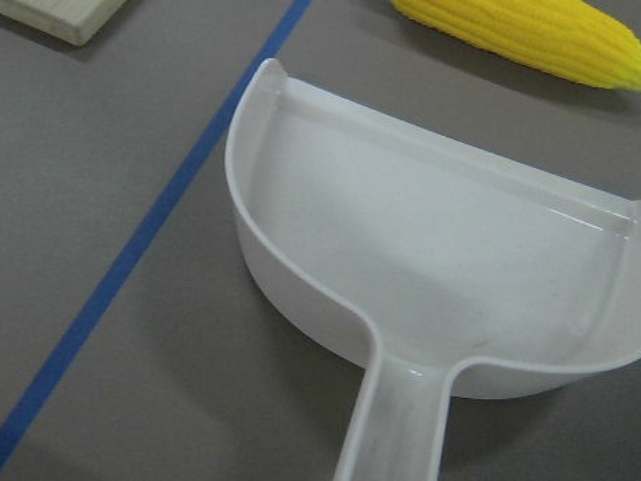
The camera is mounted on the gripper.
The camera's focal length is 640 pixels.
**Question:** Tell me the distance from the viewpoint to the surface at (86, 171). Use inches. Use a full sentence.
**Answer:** The surface at (86, 171) is at a depth of 13.2in.

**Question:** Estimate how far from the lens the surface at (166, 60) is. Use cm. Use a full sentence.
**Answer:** Looking through the camera, the surface at (166, 60) is about 38.3cm away.

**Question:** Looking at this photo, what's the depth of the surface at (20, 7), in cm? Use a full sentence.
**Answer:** Along the camera's viewing axis, the surface at (20, 7) is 37.4cm out.

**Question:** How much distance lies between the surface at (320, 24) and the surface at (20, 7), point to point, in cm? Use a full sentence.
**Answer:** Measured point to point, the surface at (320, 24) and the surface at (20, 7) are 18.2cm apart.

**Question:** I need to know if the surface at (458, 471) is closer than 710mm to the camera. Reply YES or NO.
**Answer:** YES.

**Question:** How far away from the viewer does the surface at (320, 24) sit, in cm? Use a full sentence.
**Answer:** From where the picture was taken, the surface at (320, 24) is about 41.9cm away.

